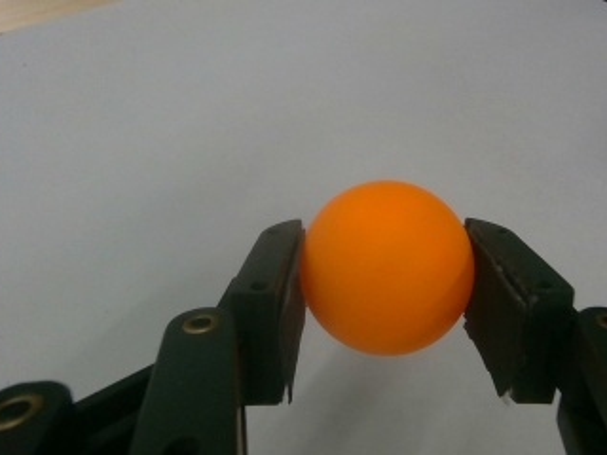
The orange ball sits 6.9 cm from the camera.
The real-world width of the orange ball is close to 3.5 cm.
